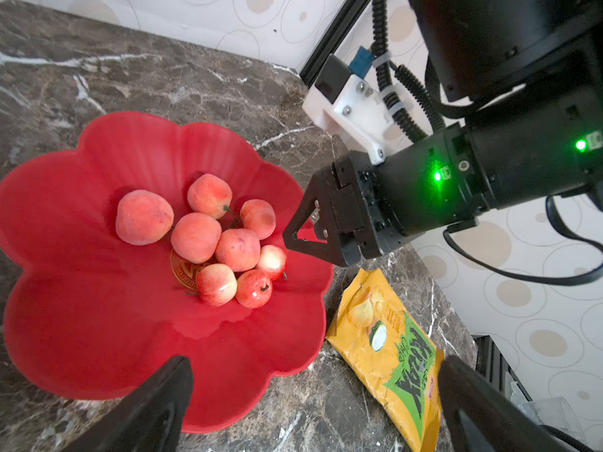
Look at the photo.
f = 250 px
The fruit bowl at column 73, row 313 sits 0.16m from the camera.
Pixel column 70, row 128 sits 0.24m from the camera.
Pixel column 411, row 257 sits 0.51m from the camera.
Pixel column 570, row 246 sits 0.44m from the camera.
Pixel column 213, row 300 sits 0.22m from the camera.
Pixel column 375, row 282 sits 0.37m from the camera.
